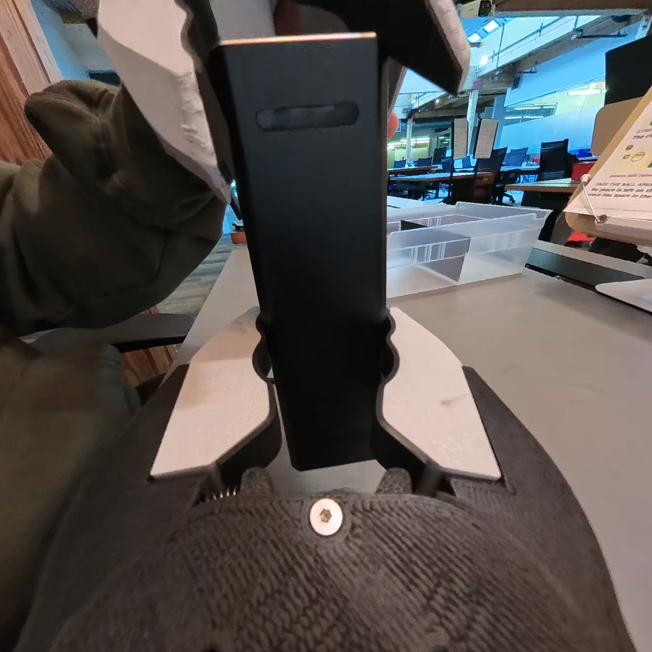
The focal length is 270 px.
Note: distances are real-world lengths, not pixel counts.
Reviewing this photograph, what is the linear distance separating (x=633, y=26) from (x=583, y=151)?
2.687 meters

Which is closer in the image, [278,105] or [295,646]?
[295,646]

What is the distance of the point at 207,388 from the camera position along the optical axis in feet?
0.268

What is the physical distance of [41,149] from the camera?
1.969 ft

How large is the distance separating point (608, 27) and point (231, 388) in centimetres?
859.5

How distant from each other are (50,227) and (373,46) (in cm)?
24.6

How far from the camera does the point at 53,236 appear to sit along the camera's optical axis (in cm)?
20.0

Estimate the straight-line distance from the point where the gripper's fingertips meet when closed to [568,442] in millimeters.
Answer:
198

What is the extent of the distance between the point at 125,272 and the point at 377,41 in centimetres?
24.0

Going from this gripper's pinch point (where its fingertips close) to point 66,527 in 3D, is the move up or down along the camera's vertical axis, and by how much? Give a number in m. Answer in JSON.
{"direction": "down", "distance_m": 0.046}

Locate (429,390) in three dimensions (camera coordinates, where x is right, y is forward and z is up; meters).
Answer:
(0.031, 0.082, -0.019)

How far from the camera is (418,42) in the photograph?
7.2 centimetres

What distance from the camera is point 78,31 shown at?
370.9 centimetres

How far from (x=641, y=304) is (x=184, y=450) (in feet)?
1.706

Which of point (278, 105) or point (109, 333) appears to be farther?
point (109, 333)

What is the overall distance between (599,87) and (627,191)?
747.2 cm

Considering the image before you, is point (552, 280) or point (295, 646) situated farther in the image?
point (552, 280)

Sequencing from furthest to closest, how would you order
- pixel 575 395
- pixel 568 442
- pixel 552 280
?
pixel 552 280 → pixel 575 395 → pixel 568 442

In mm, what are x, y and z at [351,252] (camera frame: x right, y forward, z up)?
(9, 96, 26)

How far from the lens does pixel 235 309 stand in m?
0.430

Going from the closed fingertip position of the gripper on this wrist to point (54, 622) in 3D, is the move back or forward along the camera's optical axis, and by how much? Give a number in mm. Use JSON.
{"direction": "back", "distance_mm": 103}

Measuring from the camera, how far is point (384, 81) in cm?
7.8

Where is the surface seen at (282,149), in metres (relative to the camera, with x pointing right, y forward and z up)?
(-0.013, 0.081, 0.052)

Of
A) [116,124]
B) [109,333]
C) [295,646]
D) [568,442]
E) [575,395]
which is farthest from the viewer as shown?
[109,333]

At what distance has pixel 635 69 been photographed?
1259mm

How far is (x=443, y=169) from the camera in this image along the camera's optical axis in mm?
4931

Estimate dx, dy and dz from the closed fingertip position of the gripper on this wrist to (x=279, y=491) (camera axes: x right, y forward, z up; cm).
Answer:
(-3.0, 3.1, -11.4)
